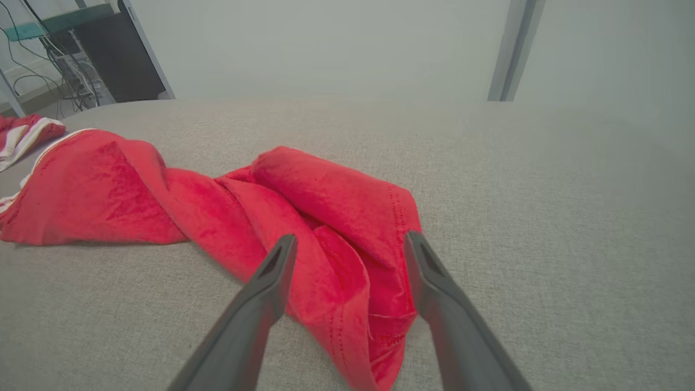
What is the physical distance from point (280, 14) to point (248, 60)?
0.160 metres

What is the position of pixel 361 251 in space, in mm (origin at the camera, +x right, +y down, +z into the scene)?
(9, 23, 181)

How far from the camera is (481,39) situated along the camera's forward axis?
58.7 centimetres

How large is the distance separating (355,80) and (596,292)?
692mm

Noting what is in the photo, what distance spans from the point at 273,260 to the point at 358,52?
713mm

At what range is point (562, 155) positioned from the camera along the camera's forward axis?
0.283 metres

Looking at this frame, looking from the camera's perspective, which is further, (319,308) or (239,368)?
(319,308)

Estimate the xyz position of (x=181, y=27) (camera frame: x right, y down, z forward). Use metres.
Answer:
(-0.458, -0.524, 0.716)

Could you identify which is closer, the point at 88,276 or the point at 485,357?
the point at 485,357

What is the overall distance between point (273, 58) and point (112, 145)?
1.987 ft

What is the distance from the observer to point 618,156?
28.1 centimetres

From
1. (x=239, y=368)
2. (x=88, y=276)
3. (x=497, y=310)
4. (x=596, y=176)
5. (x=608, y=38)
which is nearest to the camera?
(x=239, y=368)

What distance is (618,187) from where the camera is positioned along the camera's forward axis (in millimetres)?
245

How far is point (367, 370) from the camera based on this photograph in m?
0.120

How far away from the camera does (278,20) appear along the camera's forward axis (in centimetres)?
65.2

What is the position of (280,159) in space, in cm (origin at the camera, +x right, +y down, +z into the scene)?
(-4.9, -4.2, 19.6)

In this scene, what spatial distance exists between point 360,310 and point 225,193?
15.2 centimetres

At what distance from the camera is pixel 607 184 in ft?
0.811

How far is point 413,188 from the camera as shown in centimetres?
25.1

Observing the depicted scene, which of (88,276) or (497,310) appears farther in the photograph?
(88,276)

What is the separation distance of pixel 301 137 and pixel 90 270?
0.796 feet

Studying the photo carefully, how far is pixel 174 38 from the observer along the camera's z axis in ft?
2.434

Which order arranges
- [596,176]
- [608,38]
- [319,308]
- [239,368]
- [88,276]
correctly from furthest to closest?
[608,38] > [596,176] > [88,276] > [319,308] > [239,368]
